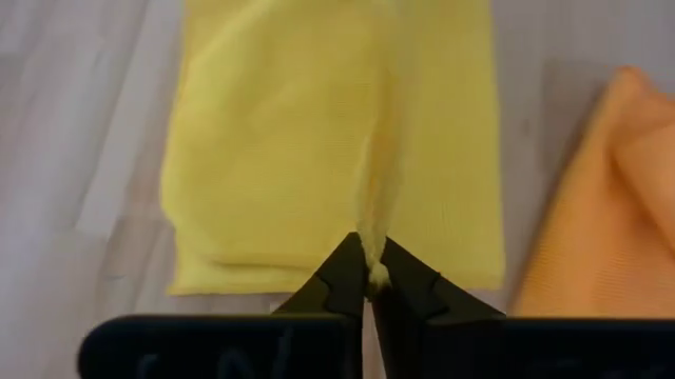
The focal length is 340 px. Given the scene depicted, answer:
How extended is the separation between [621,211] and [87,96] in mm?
307

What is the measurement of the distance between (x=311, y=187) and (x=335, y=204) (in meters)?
0.016

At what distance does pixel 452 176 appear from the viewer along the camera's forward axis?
0.594 feet

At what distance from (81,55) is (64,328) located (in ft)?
0.544

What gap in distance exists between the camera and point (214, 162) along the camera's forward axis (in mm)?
186

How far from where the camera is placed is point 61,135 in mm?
204

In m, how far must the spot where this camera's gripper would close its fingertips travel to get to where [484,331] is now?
0.070

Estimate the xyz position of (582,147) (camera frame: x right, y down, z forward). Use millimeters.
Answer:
(129, -24, 180)

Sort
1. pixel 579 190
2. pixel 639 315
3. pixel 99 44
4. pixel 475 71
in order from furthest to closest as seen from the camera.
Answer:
pixel 99 44, pixel 475 71, pixel 579 190, pixel 639 315

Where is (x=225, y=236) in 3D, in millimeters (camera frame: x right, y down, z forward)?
(-59, 23, 176)

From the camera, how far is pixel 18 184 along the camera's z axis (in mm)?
197

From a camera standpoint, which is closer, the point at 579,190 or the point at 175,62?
the point at 579,190

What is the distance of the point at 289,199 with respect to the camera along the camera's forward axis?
181mm

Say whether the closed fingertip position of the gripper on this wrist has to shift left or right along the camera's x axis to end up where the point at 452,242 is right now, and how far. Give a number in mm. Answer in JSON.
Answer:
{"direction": "right", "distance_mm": 47}

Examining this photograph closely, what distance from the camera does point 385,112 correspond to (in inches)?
7.47

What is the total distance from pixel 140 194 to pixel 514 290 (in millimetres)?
209

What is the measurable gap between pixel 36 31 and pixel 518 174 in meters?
0.314

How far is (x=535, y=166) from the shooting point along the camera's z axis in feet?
0.612

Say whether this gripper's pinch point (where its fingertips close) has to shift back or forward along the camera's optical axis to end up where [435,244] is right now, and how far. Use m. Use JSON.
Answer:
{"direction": "forward", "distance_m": 0.063}

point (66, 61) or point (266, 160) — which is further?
point (66, 61)

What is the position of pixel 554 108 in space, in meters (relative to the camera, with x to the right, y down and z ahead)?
(0.123, -0.048, 0.194)

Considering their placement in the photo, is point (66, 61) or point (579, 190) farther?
point (66, 61)

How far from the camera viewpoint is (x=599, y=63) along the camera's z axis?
0.199 metres

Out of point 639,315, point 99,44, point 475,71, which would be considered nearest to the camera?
point 639,315

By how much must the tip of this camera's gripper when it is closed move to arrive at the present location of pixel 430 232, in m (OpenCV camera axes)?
(0.036, 0.001, 0.064)

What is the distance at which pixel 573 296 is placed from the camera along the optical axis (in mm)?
156

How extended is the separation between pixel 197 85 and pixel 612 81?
23.9 cm
